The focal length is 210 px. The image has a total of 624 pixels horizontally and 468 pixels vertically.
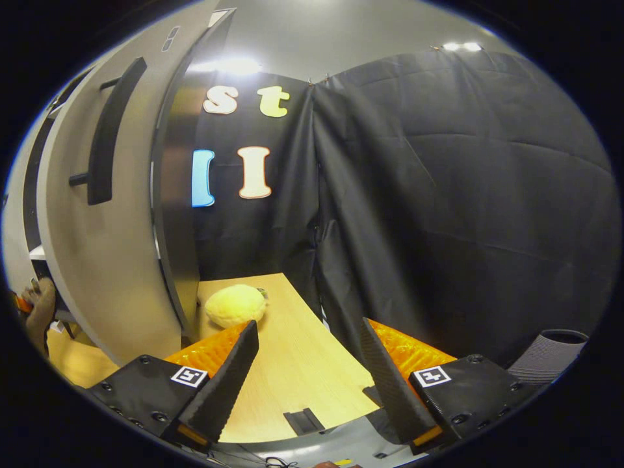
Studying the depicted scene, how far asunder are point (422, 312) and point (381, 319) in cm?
17.3

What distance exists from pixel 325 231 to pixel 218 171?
66.4cm

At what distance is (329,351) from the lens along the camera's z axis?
43.8 cm

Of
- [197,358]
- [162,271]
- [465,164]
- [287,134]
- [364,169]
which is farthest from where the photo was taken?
[287,134]

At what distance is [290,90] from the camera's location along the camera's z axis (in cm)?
109.6

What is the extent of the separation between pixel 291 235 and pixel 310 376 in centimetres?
94.8

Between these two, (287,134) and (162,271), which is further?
(287,134)

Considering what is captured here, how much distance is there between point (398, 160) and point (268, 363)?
2.783ft

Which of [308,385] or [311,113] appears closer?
[308,385]

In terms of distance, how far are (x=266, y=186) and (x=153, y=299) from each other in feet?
3.201

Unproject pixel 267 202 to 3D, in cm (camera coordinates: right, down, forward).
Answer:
(-25.1, -20.2, 114.0)

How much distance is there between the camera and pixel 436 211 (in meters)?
0.581

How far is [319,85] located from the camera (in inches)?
43.52

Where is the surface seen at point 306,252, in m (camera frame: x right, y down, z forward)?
(-0.033, 0.127, 1.252)

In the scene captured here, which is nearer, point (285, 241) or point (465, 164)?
point (465, 164)

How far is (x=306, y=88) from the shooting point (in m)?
1.145

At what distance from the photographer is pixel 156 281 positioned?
0.870ft

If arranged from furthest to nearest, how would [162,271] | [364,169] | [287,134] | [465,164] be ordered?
[287,134] → [364,169] → [465,164] → [162,271]

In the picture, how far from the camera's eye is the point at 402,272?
70.7 cm

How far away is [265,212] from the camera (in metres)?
1.142

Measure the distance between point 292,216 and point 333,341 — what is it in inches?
34.39

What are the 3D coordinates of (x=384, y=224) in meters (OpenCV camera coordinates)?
(0.286, -0.043, 0.785)

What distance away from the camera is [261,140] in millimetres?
1045
